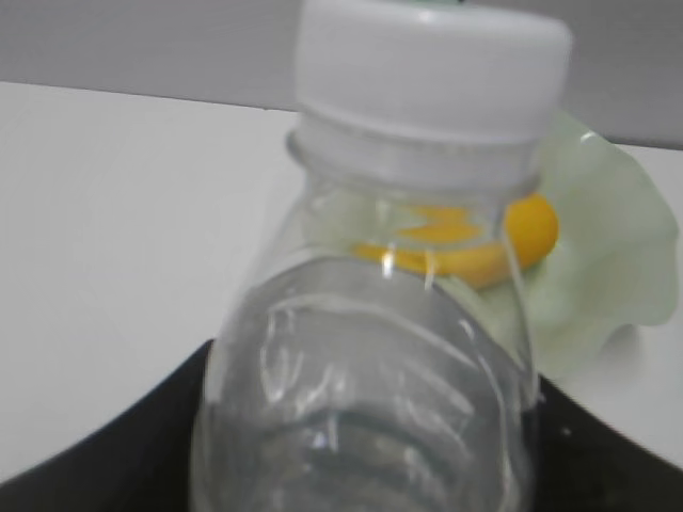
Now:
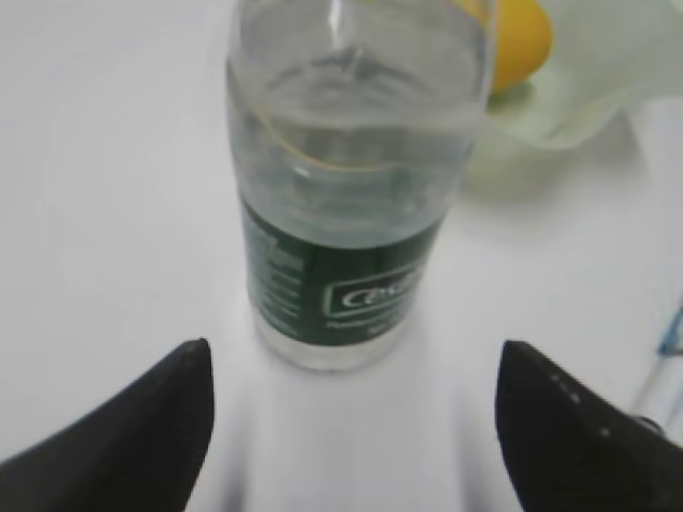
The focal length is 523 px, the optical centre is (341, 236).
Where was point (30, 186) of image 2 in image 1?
[125, 356]
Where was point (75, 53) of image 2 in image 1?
[156, 220]
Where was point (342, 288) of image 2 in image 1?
out of view
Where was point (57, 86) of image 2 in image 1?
[142, 256]
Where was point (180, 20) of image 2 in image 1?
[239, 185]
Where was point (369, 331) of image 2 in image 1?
out of view
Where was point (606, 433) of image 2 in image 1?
on the gripper
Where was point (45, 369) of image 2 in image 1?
out of view
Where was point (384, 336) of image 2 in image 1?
out of view
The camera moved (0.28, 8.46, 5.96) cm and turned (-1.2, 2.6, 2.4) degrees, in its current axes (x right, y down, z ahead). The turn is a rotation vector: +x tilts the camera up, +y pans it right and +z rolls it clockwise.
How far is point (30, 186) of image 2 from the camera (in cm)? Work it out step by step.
Match in image 1: (125, 356)
Lens distortion: small
With the camera's turn undone = (125, 356) rotated by (1.2, -2.6, -2.4) degrees = (103, 356)
Disparity in y = 356 − 186 = 170 px
Pixels from centre = 356 − 236 = 120 px
Depth = (focal length × move down − pixels from centre × move ahead) / disparity = (523 × 8.46 − 120 × 5.96) / 170 = (4424.58 − 715.2) / 170 = 3709.38 / 170 = 21.8 cm
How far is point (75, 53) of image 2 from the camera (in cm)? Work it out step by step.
Match in image 1: (156, 220)
Lens distortion: small
With the camera's turn undone = (156, 220) rotated by (1.2, -2.6, -2.4) degrees = (128, 217)
Disparity in y = 217 − 53 = 164 px
Pixels from centre = 217 − 236 = -19 px
Depth = (focal length × move down − pixels from centre × move ahead) / disparity = (523 × 8.46 − (-19) × 5.96) / 164 = (4424.58 − (-113.24)) / 164 = 4537.82 / 164 = 27.7 cm
